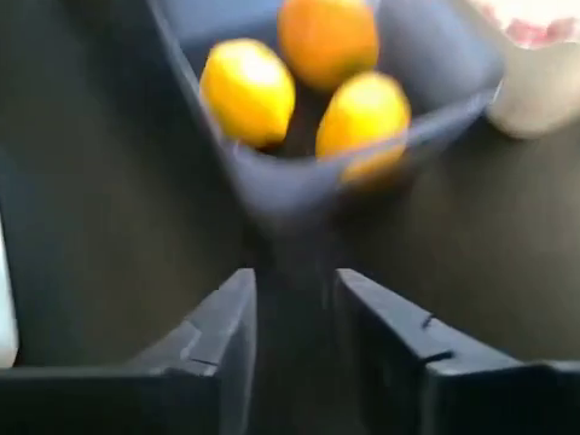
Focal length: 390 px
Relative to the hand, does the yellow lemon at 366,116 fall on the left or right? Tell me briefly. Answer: Easy: right.
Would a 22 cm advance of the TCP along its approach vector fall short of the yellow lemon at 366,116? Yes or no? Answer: No
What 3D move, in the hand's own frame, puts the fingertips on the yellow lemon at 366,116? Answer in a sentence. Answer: Move the gripper 4.4 cm right, 3.3 cm up and 11.7 cm forward.
